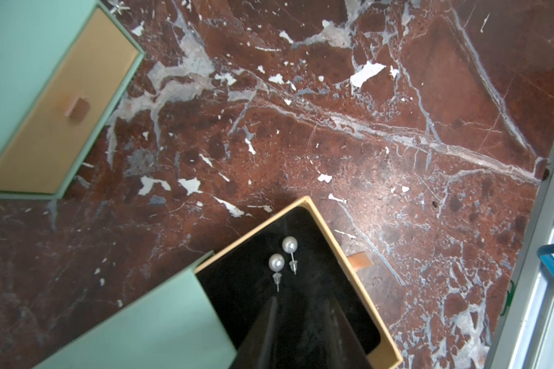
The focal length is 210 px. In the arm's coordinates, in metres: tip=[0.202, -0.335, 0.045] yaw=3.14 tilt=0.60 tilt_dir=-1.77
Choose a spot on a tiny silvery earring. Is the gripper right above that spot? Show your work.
Tiny silvery earring: at (275, 261)
Going straight down, the gripper lands at: (297, 296)
Error right in the picture ≈ -0.011 m
Error up in the picture ≈ 0.017 m
Picture right, in the arm's axes = (cos(yaw), sin(yaw)) = (cos(3.14), sin(3.14)) = (-1.000, 0.002)
Picture up, in the arm's axes = (-sin(yaw), cos(yaw)) = (-0.002, -1.000)
Move = error right × picture right + error up × picture up = -0.011 × (-1.000, 0.002) + 0.017 × (-0.002, -1.000) = (0.011, -0.017) m
Target = tip + move = (0.202, -0.335) + (0.011, -0.017) = (0.213, -0.352) m
Distance to move = √(0.011² + (-0.017)²) = 0.02025 m
Lined up (within 0.02 m)? 0.02025 ≥ 0.02, so no
